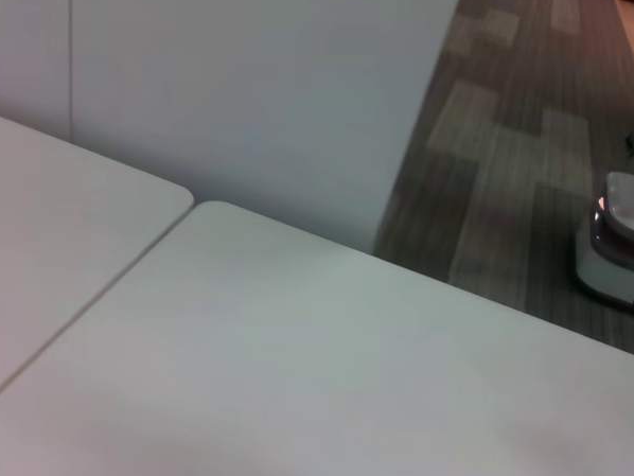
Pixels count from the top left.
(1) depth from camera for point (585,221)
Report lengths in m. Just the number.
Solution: 2.224
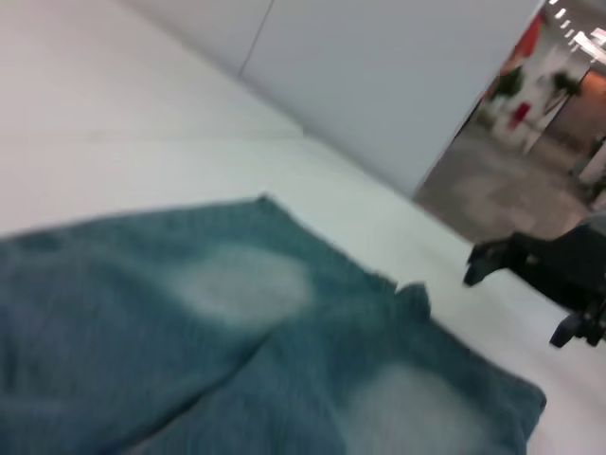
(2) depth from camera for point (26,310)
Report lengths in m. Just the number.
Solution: 0.327
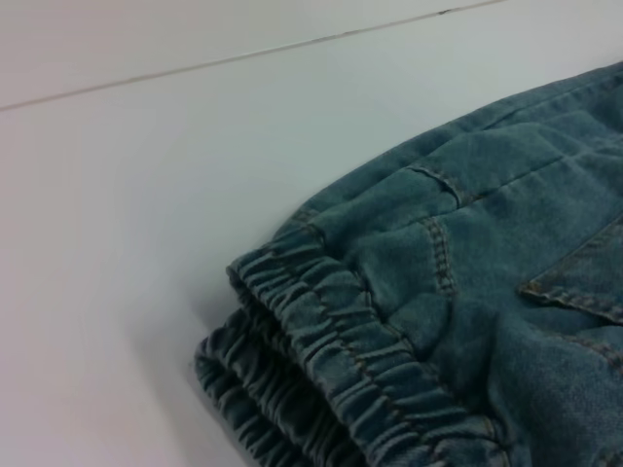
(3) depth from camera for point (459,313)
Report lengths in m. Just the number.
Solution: 0.259
